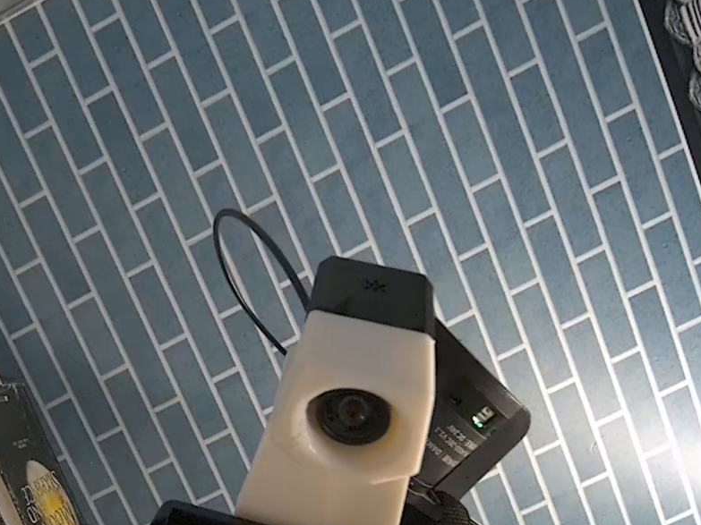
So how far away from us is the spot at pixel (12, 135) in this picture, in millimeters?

~676 mm

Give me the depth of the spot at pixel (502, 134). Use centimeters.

~80.4 cm

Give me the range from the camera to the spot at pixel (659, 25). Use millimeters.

~850 mm

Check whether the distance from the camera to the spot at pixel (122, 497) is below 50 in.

Yes

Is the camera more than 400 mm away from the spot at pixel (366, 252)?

Yes

